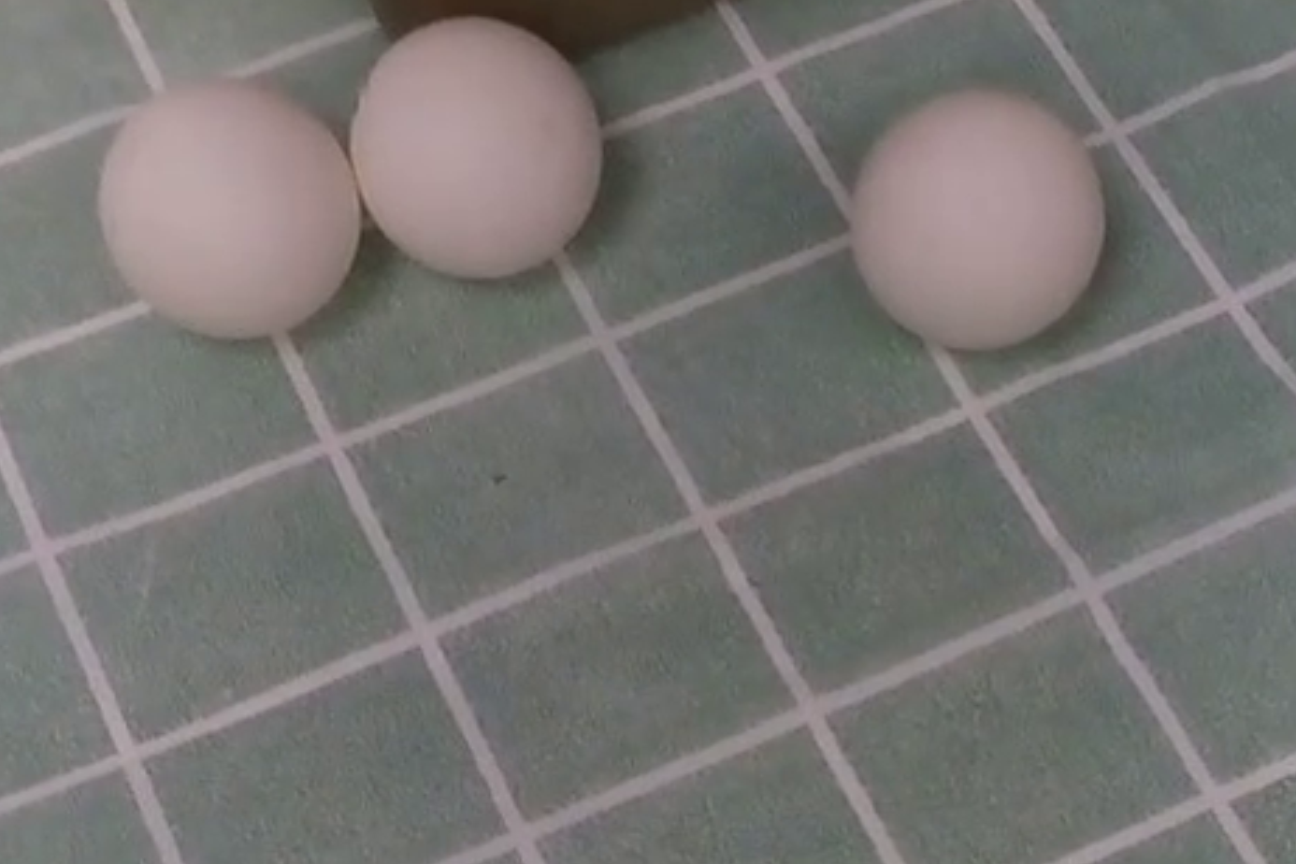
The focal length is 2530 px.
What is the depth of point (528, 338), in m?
0.415
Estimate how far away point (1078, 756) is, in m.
0.379
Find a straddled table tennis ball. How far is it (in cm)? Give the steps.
Location: (974, 208)
Opposite edges: (866, 277), (1092, 164)
Apparent span = sqrt((1092 - 866)^2 + (277 - 164)^2) = 253 px
Actual span: about 3.9 cm
Distance from the camera = focal length * actual span / apparent span = 2530 * 3.9 / 253 = 39.0 cm
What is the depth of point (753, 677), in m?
0.386
